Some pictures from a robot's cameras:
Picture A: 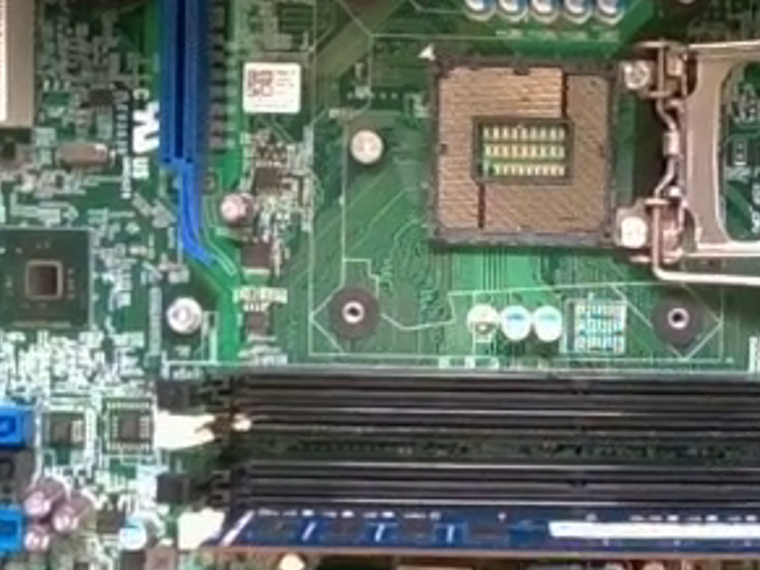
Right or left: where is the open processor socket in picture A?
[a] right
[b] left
a
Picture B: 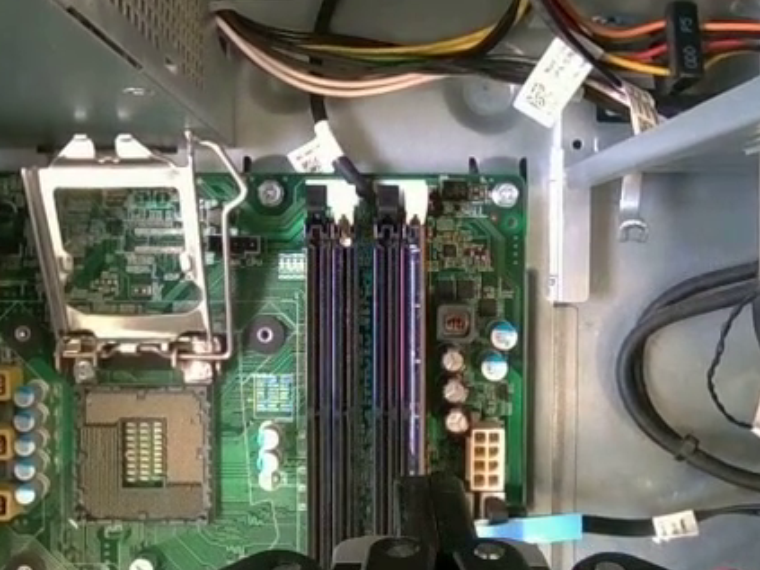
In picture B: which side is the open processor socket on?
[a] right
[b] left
b
